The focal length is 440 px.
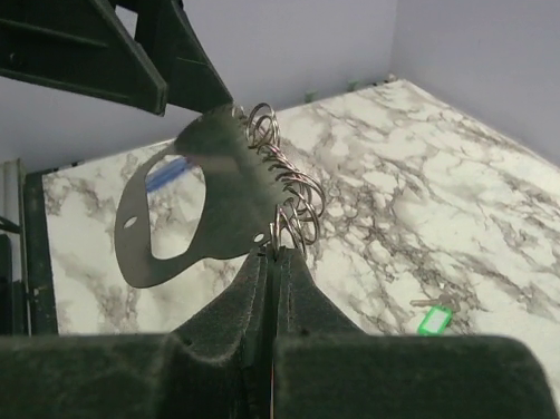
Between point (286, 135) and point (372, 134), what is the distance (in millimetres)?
147

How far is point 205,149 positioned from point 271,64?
66.0 centimetres

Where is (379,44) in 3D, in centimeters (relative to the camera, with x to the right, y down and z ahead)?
(21.0, -34.8, 90.3)

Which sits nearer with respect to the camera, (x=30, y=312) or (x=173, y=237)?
(x=30, y=312)

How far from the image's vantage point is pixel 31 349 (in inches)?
1.32

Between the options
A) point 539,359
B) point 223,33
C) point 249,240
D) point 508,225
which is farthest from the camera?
point 223,33

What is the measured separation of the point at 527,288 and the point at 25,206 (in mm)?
676

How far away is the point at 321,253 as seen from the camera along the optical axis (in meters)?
0.540

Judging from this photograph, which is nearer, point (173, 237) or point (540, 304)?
point (540, 304)

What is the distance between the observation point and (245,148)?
0.191 metres

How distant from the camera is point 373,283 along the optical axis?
49.9 centimetres

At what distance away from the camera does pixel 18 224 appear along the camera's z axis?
1.968 feet

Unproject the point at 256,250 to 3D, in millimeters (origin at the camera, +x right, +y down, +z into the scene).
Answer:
(-8, 13, 144)

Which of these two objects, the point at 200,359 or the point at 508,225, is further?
the point at 508,225

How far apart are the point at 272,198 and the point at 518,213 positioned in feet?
1.717

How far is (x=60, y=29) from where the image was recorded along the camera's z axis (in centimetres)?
19.3

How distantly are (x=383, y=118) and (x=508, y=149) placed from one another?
216 millimetres

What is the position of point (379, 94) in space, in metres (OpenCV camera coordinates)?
(0.198, -0.229, 0.855)

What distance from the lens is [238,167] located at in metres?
0.186

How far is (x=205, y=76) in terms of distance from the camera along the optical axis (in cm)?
27.1

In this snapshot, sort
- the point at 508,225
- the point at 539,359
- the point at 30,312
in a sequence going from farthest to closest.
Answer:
the point at 508,225 → the point at 30,312 → the point at 539,359

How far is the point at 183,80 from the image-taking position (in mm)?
272

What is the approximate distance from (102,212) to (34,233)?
91mm
